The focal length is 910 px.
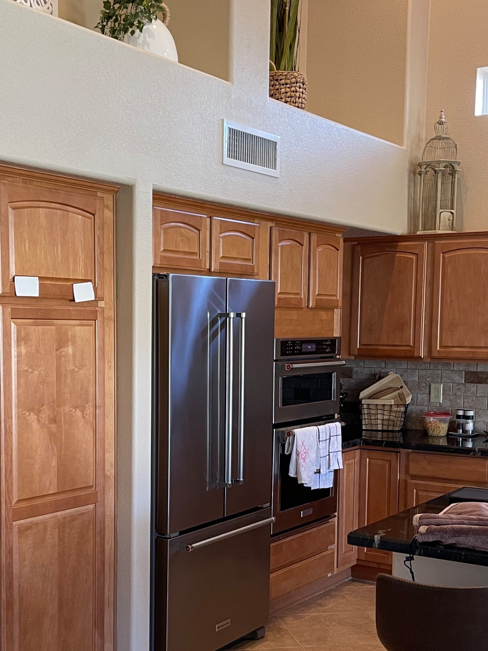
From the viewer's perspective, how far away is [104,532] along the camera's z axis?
361 cm

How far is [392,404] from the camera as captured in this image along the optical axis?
5.71 m

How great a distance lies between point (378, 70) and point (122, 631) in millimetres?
3786

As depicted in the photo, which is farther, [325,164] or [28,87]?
[325,164]

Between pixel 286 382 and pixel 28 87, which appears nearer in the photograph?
pixel 28 87

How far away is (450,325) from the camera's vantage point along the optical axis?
5575 millimetres

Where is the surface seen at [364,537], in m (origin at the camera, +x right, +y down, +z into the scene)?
(0.40, 0.71, 2.99)

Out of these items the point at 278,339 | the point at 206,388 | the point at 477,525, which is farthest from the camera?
the point at 278,339

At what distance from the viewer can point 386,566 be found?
5.44 metres

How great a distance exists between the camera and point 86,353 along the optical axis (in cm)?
352

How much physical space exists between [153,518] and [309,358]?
5.10 feet

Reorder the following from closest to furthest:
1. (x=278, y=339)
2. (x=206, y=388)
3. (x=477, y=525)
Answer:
1. (x=477, y=525)
2. (x=206, y=388)
3. (x=278, y=339)

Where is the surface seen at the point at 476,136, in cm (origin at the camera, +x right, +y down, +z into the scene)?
(144, -116, 588)

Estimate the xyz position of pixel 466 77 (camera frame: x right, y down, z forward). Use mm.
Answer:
(1382, -1521, 5907)

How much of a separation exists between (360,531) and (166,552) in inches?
39.2

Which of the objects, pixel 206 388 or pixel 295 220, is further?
pixel 295 220

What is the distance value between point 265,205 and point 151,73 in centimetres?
96

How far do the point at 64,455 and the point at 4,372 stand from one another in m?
0.44

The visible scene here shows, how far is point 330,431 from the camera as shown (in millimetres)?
5000

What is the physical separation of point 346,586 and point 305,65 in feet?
10.9

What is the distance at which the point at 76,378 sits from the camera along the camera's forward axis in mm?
3474

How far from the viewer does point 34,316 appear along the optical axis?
10.8 ft

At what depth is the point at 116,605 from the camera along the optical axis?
3.67 meters
